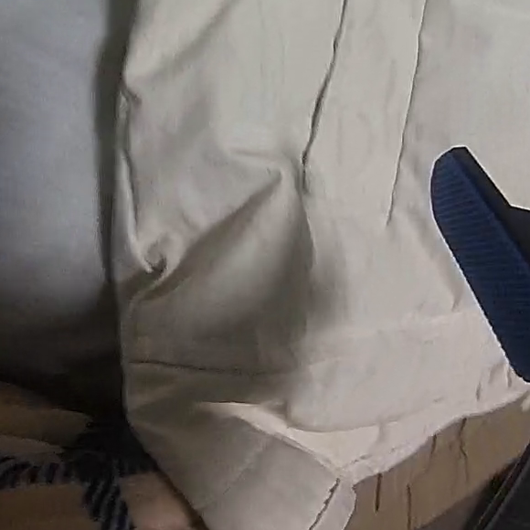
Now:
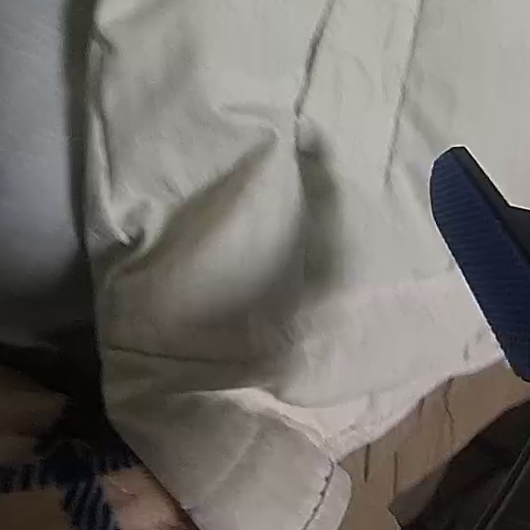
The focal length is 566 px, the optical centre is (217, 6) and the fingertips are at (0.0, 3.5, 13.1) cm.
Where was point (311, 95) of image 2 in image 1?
[316, 144]
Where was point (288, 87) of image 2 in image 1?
[294, 136]
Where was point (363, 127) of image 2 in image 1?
[365, 173]
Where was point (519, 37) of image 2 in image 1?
[517, 90]
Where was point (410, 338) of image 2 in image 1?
[418, 370]
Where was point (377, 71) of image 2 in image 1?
[378, 123]
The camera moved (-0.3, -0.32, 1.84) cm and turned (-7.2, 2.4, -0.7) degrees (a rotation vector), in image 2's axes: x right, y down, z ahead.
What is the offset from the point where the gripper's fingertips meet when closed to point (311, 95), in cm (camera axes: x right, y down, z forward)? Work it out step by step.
In image 1: (316, 144)
Lens distortion: too large to triangulate
Depth by eye ≈ 14.6 cm
Right of the camera = (x - centre x) × depth / focal length = (311 - 217) × 14.6 / 566 = 2.4 cm
Down from the camera = (y - centre y) × depth / focal length = (95 - 6) × 14.6 / 566 = 2.3 cm
From the fingertips = (right, down, depth) - fingertips = (2.4, 2.3, 14.6) - (0.0, 3.5, 13.1) = (2.4, -1.2, 1.5) cm
Between the fingers? no
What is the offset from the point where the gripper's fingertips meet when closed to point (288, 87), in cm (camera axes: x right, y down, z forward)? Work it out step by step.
In image 1: (294, 136)
Lens distortion: too large to triangulate
Depth by eye ≈ 14.2 cm
Right of the camera = (x - centre x) × depth / focal length = (288 - 217) × 14.2 / 566 = 1.8 cm
Down from the camera = (y - centre y) × depth / focal length = (87 - 6) × 14.2 / 566 = 2.0 cm
From the fingertips = (right, down, depth) - fingertips = (1.8, 2.0, 14.2) - (0.0, 3.5, 13.1) = (1.8, -1.5, 1.1) cm
Between the fingers? maybe
